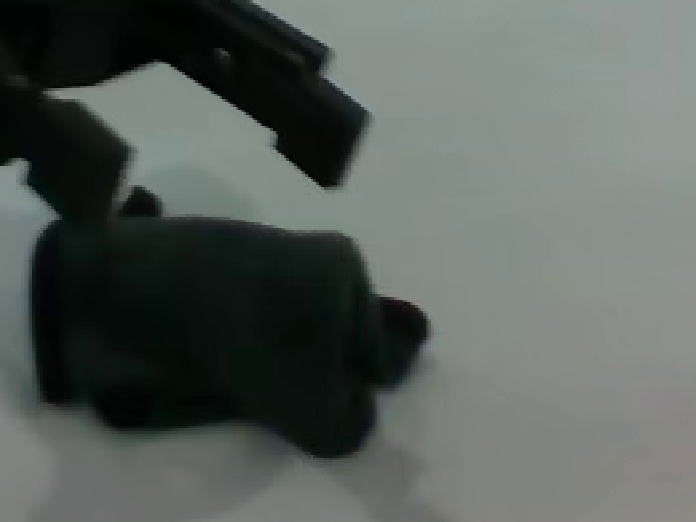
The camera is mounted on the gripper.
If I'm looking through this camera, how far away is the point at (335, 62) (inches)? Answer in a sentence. Seen from the camera, the point at (335, 62) lies at a depth of 25.2 inches.
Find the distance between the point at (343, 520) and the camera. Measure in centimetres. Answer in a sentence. The point at (343, 520) sits 41.5 centimetres from the camera.
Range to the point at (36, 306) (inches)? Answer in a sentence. The estimated depth of the point at (36, 306) from the camera is 17.2 inches.
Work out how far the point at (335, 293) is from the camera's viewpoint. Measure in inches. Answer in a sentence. The depth of the point at (335, 293) is 16.5 inches.
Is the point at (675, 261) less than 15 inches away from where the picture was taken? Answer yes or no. No.
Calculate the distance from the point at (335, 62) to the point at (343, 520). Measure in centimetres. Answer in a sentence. As the crow flies, the point at (335, 62) to the point at (343, 520) is 26.7 centimetres.
